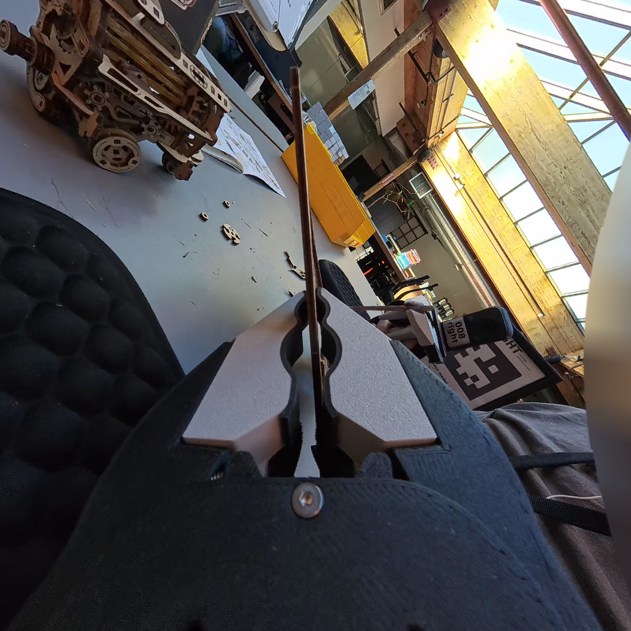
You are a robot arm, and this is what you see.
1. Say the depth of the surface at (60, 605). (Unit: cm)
4.1 cm
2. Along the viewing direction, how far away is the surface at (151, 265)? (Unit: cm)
16.1 cm
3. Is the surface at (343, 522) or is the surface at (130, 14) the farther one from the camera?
the surface at (130, 14)
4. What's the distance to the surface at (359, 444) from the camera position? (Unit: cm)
6.8 cm
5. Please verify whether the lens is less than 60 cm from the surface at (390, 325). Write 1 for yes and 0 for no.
1
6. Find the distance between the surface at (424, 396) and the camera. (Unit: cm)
7.5 cm
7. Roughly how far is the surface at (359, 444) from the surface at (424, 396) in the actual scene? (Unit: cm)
2.3 cm
